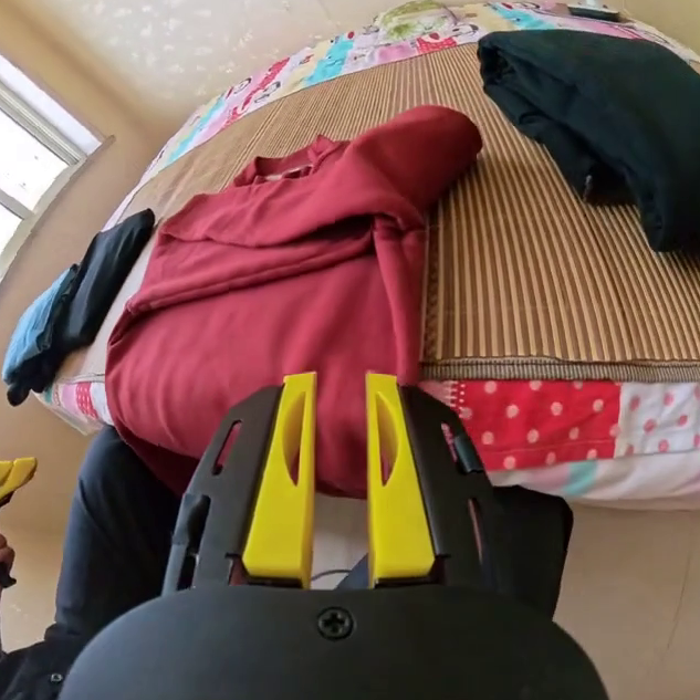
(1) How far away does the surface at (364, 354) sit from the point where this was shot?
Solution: 0.241 metres
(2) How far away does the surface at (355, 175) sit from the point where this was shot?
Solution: 0.263 metres
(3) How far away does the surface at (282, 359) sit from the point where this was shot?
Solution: 0.266 metres
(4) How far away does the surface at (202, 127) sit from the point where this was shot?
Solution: 1.092 metres
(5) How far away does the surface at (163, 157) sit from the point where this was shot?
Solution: 1.183 metres
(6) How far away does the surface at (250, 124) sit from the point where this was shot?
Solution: 0.756 metres
